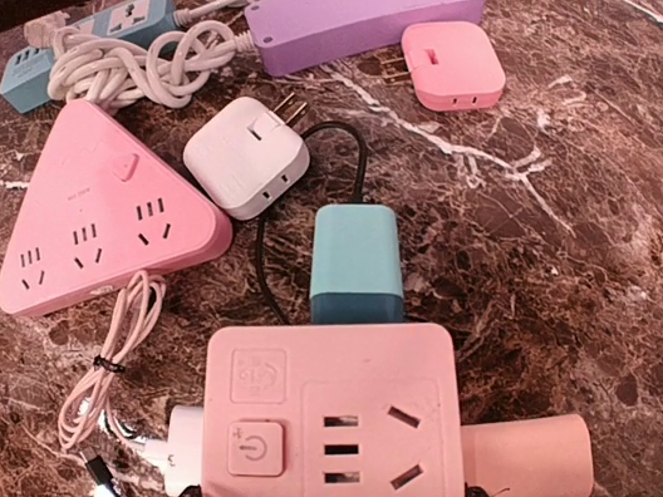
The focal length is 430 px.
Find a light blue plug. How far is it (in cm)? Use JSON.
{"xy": [358, 289], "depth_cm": 11.9}
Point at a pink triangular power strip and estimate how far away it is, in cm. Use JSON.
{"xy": [107, 213], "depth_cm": 20.3}
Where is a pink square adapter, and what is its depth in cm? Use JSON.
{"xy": [333, 480], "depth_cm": 8.8}
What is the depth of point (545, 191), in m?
0.222
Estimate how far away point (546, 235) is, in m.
0.216
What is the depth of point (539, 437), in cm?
10.2
